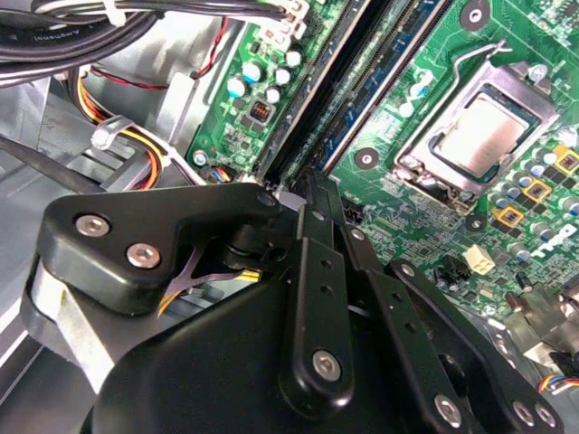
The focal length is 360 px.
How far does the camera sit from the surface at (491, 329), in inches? 9.4 inches
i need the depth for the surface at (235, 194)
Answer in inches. 4.5 inches
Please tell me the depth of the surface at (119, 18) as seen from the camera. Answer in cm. 10.6 centimetres
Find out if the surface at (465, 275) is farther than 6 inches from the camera Yes
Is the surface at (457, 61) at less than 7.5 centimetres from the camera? No
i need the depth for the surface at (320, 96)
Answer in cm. 16.2 centimetres
